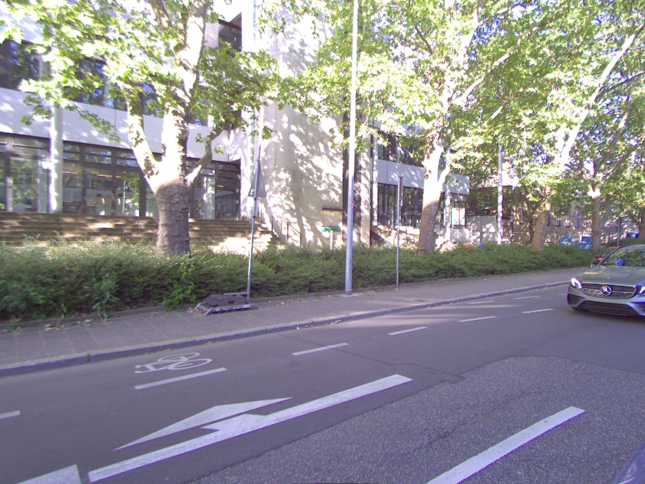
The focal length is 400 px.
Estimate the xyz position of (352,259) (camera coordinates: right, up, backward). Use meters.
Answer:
(0.89, -0.50, -11.85)

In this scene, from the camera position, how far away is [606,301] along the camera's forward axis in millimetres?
7690

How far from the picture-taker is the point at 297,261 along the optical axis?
10868 mm

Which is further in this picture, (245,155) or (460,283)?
(245,155)

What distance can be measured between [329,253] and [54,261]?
7.14m

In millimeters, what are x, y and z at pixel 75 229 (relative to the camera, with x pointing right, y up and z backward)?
(-8221, 396, -13774)

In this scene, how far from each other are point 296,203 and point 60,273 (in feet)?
42.3

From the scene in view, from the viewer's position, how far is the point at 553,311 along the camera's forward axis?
8316mm

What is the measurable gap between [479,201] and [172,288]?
38.1 m

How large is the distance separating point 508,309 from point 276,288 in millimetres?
5333

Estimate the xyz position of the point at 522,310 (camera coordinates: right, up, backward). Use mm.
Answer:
(4379, -1449, -8573)

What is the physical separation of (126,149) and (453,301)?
16.8m

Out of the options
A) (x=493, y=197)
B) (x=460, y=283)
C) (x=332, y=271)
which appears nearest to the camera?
(x=332, y=271)

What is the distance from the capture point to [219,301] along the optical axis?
795 centimetres

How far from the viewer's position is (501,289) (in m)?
12.0

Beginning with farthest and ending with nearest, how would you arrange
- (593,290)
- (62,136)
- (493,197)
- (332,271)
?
(493,197) > (62,136) > (332,271) > (593,290)

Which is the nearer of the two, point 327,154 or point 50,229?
point 50,229

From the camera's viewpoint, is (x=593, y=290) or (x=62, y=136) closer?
(x=593, y=290)

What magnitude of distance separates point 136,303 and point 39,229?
25.6ft

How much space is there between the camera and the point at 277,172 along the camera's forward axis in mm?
19135

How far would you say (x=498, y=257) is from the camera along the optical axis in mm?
16714

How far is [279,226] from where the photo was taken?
19.1 meters

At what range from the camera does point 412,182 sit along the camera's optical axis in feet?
104
